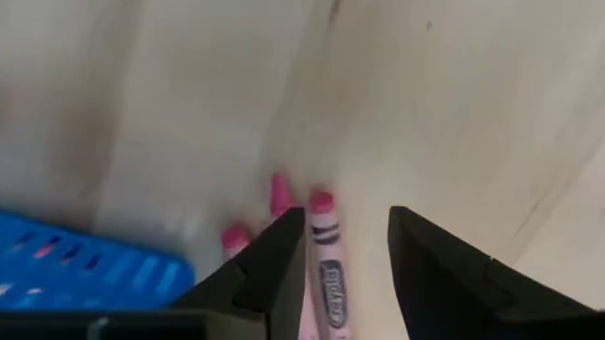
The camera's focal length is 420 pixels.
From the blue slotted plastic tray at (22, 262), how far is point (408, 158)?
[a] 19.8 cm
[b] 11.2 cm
b
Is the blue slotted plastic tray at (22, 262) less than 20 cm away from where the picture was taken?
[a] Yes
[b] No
a
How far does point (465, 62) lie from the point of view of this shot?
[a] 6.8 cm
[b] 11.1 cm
b
